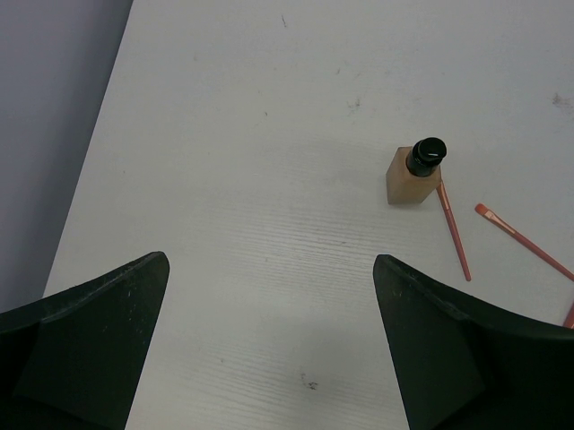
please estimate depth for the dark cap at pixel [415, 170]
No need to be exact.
0.26 m
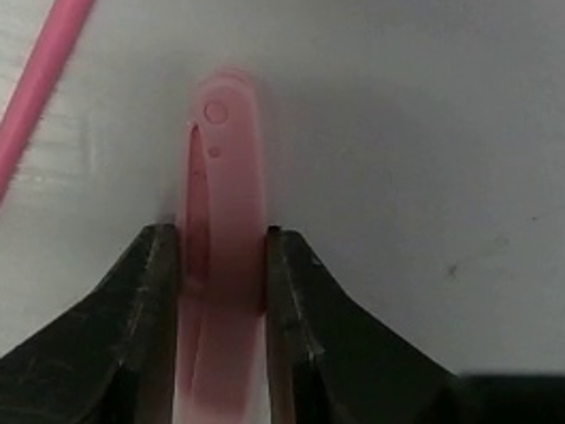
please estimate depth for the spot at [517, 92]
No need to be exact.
0.15 m
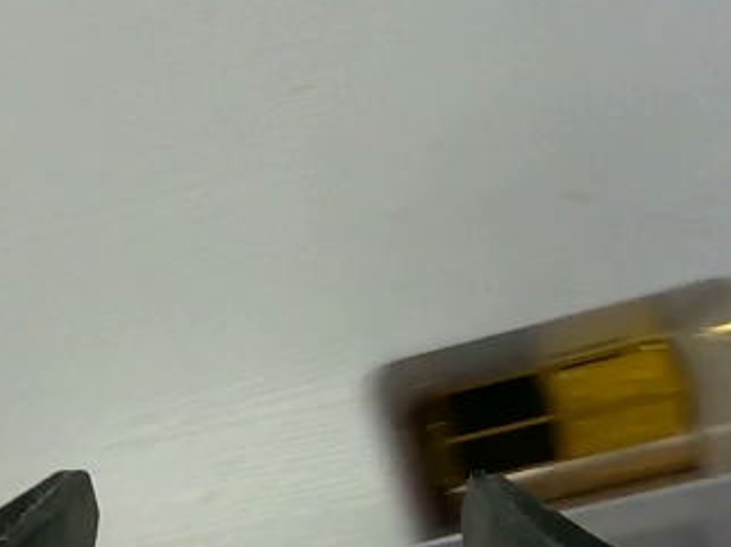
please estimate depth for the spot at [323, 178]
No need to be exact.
0.38 m
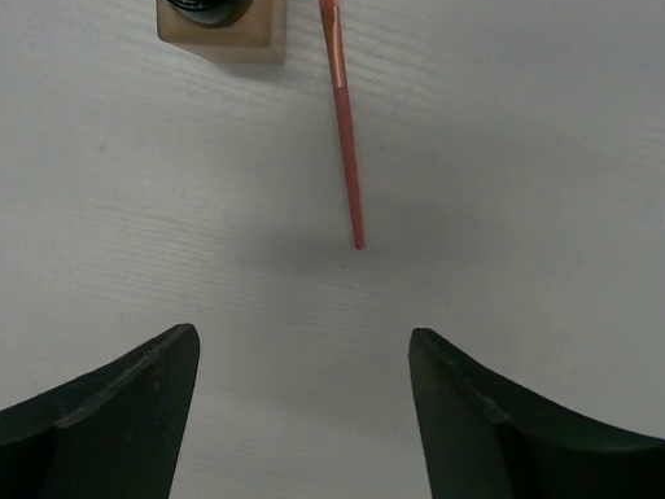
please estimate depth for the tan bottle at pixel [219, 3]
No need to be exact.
0.12 m
